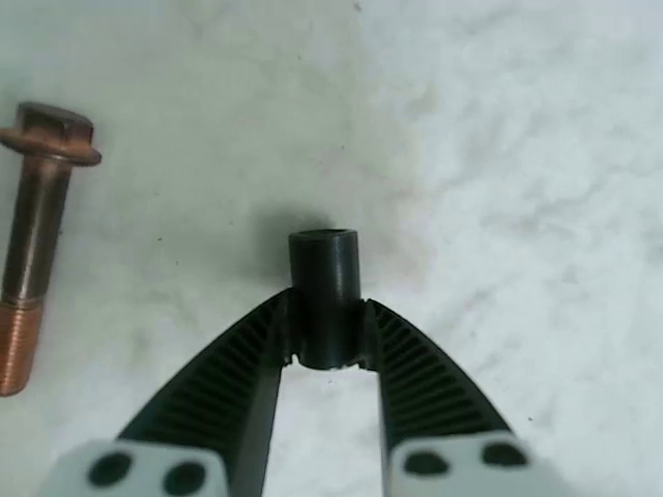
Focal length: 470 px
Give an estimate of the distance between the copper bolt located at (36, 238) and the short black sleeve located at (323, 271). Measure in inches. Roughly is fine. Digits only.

3

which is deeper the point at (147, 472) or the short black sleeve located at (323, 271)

short black sleeve located at (323, 271)

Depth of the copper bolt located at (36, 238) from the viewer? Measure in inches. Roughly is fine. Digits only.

5

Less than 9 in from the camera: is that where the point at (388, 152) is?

Yes

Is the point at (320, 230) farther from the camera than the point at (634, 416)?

No

